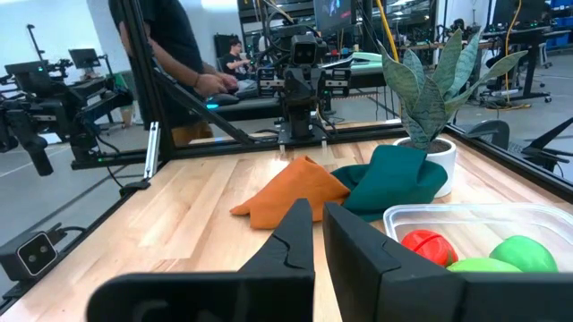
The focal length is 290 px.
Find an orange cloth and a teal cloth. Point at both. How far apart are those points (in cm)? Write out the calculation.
Orange cloth: at (303, 182), depth ≈ 41.2 cm
Teal cloth: at (400, 179), depth ≈ 39.4 cm
Offset in the image plane ≈ 13.1 cm
Depth offset = 41.2 − 39.4 = 1.8 cm
Straight-line distance = √(offset in the image plane² + depth offset²) = √(13.1² + 1.8²) = 13.2 cm
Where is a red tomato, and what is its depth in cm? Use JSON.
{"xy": [424, 241], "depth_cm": 28.6}
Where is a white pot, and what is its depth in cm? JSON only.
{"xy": [444, 157], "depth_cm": 43.6}
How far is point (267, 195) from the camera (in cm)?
44.2
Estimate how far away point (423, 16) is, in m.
4.20
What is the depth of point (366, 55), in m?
1.06
